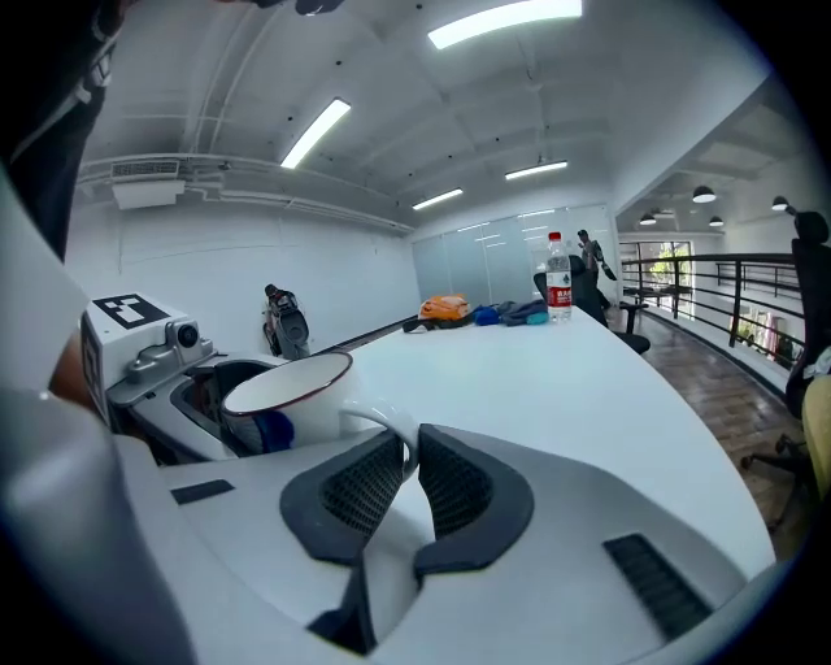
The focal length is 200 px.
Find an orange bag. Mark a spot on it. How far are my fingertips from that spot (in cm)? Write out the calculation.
Where the fingertips would meet: at (400, 420), depth ≈ 10.7 cm
Orange bag: at (451, 308), depth ≈ 59.3 cm
Forward = object depth - fingertip depth = 59.3 - 10.7 = 48.6 cm
Right of the fingertips ≈ 12.5 cm
Down from the fingertips ≈ -11.3 cm
Distance = sqrt(forward^2 + right^2 + down^2) = sqrt(48.6^2 + 12.5^2 + (-11.3)^2) = 51.4 cm
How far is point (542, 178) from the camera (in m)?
3.472
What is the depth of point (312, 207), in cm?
313.1
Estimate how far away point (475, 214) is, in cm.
460.3
